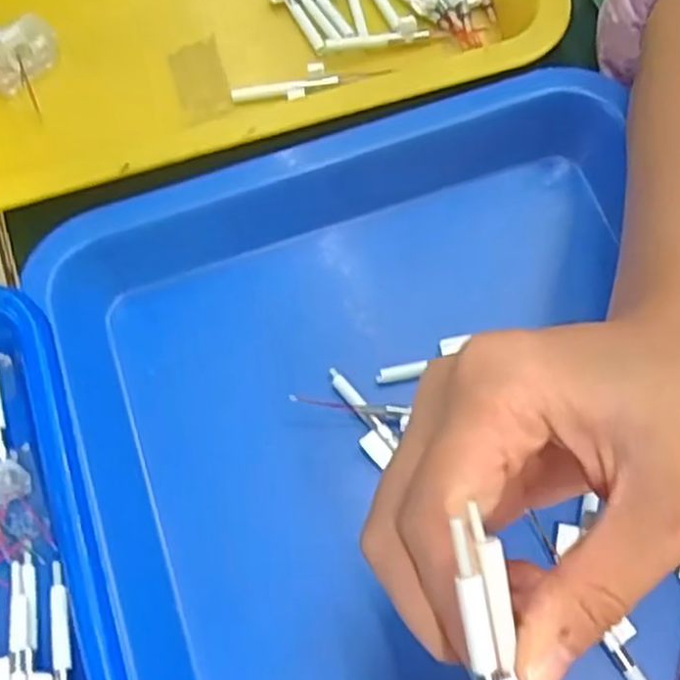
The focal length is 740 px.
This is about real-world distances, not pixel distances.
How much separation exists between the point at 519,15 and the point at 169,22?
170mm

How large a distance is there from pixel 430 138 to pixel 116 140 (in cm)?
13.3

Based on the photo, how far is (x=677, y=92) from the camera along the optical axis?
0.255 metres

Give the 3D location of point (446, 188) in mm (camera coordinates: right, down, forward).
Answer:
(48, -65, 329)

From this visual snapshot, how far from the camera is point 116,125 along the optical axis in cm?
33.9

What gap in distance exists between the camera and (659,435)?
15.8 centimetres

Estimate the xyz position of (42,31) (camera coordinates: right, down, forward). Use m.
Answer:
(-0.136, -0.141, 0.364)

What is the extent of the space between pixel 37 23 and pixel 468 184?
0.693ft

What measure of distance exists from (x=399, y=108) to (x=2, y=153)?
0.176 metres

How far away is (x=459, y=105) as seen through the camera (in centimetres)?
31.5

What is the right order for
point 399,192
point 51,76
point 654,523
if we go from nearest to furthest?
point 654,523 < point 399,192 < point 51,76

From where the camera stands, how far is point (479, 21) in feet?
1.196

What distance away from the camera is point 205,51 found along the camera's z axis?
37.1 cm

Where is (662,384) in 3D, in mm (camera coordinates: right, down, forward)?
(73, 10, 162)

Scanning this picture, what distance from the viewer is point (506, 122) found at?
0.317 meters

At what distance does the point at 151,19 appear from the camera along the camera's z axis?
15.30 inches

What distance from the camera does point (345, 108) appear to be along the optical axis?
0.318 m

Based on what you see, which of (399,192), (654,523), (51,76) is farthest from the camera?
(51,76)

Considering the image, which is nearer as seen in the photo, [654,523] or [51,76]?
[654,523]

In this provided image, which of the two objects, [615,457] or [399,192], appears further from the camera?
[399,192]

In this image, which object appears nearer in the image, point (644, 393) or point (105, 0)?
point (644, 393)

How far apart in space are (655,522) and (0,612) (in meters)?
0.221
